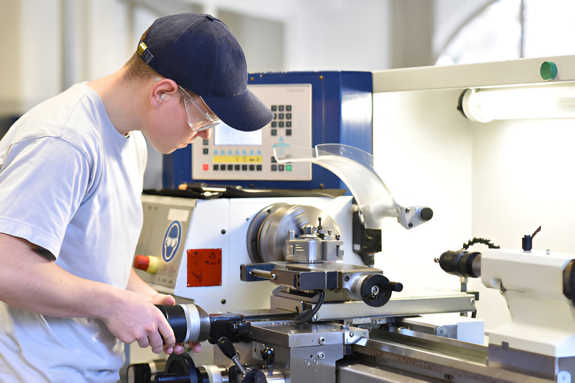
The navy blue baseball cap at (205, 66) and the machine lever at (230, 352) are 0.53m apart.
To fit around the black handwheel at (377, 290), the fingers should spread 0.08m.
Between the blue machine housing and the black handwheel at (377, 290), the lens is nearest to the black handwheel.
